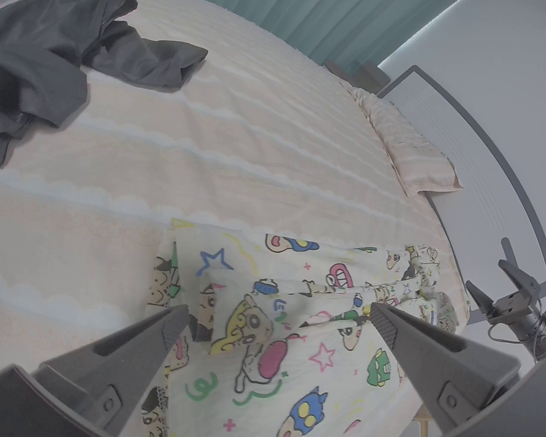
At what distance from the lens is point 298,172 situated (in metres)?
0.258

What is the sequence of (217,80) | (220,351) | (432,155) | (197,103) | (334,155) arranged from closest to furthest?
(220,351) < (197,103) < (217,80) < (334,155) < (432,155)

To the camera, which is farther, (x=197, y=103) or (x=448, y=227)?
(x=448, y=227)

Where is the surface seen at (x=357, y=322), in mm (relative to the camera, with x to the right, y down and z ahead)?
(90, 114, 182)

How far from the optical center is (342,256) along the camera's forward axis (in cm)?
22.1

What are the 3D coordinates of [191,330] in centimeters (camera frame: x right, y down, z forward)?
(-5.2, 7.1, 10.7)

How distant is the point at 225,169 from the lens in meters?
0.188

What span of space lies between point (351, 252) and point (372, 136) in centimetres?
65.3

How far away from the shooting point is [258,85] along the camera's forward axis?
32.1 centimetres

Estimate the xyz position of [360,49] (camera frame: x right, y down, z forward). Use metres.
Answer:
(0.673, -1.320, 1.093)

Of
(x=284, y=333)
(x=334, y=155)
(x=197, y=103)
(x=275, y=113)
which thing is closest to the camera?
(x=284, y=333)

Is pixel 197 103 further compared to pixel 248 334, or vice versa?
pixel 197 103

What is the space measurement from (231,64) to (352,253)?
397 millimetres

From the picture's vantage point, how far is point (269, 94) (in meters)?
0.327

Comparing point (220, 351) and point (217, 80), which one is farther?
point (217, 80)

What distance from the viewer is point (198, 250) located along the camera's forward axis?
0.446 feet

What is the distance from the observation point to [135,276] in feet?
0.353

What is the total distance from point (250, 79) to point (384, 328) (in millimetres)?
412

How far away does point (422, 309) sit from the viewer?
0.261 meters

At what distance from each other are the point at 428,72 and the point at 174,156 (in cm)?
156.4

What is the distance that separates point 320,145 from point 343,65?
1.509 meters

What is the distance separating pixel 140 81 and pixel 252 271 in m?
0.244

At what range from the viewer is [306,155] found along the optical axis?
0.292 m
